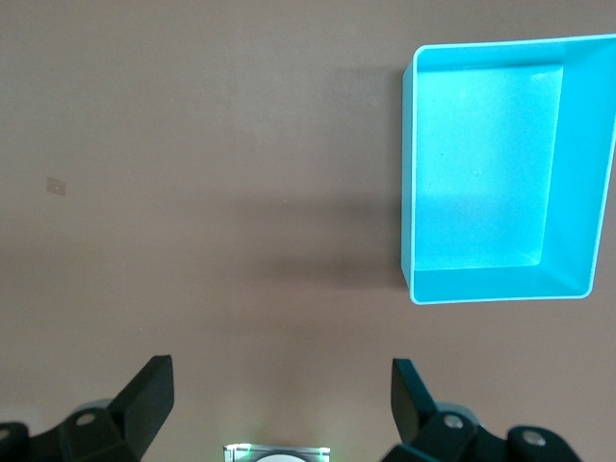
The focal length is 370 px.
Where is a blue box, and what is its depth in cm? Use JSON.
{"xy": [507, 120], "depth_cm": 53.3}
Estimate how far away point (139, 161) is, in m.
0.558
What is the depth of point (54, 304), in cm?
61.9
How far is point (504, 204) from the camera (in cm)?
56.3
